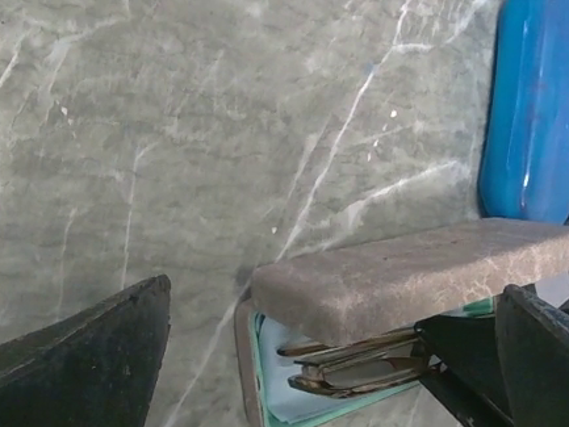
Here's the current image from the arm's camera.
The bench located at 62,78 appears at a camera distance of 22.5cm.
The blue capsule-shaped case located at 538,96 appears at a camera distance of 31.5cm.
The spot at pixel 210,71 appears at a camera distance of 25.4cm.
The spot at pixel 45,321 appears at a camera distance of 22.4cm.
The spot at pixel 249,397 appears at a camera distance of 26.3cm.
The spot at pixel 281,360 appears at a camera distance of 26.6cm.
